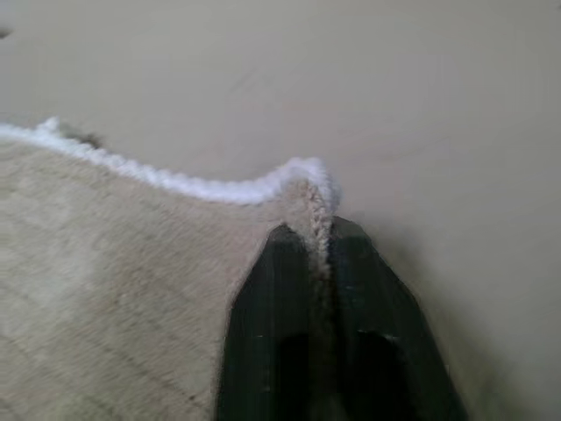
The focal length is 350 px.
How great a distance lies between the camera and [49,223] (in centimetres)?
12.4

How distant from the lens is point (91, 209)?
123 millimetres

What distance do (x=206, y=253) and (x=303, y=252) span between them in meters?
0.040

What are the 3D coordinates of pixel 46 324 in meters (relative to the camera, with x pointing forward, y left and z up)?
(0.101, 0.068, -0.034)

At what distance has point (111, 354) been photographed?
0.091 meters

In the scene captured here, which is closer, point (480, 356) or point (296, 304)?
point (296, 304)

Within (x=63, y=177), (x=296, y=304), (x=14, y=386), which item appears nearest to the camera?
(x=296, y=304)

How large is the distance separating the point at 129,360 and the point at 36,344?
0.032 meters

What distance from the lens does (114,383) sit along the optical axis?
0.087 m

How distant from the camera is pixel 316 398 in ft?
0.211

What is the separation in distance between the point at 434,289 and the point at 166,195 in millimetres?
94

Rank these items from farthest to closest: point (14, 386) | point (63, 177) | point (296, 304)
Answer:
point (63, 177), point (14, 386), point (296, 304)

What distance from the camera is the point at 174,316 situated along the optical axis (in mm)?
94

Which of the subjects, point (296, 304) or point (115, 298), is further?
point (115, 298)

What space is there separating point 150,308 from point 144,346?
0.010 metres

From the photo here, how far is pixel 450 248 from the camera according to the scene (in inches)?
4.75

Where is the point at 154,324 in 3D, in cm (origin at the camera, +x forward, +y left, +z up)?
(9.4, 3.3, -3.1)

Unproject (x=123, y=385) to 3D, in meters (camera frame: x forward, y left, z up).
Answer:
(0.086, 0.038, -0.044)

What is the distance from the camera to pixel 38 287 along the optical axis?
0.110 meters

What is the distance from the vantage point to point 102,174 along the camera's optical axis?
0.422 feet

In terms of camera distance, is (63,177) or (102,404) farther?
(63,177)

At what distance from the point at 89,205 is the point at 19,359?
5.2cm
